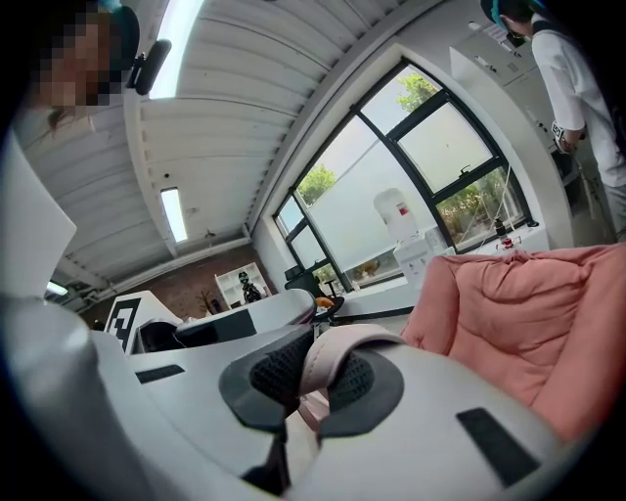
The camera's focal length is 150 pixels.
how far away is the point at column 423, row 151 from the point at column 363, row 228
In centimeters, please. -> Around 121.7 centimeters.
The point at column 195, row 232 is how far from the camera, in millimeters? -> Around 2515 millimeters.
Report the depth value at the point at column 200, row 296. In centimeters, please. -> Around 267.0 centimeters.
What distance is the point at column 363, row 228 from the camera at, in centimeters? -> Around 203.6 centimeters.
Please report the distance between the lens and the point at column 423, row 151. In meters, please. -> Around 1.193 meters.
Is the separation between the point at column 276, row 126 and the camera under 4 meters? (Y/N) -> Y.
